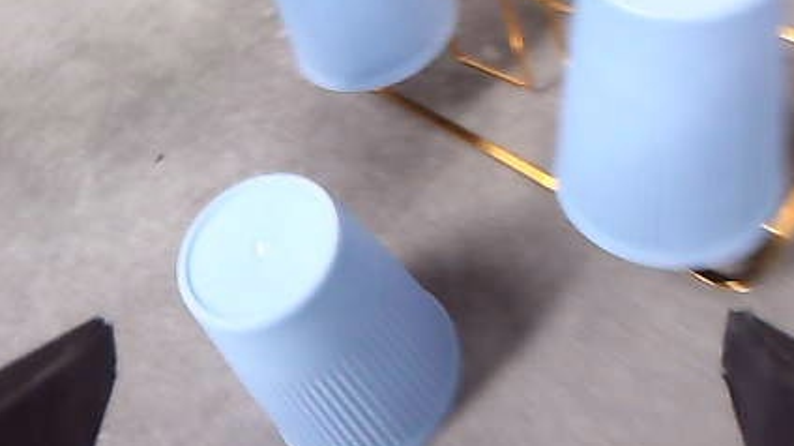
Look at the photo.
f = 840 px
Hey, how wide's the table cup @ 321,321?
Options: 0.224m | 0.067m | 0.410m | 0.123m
0.067m
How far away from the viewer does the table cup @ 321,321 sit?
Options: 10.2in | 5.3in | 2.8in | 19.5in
10.2in
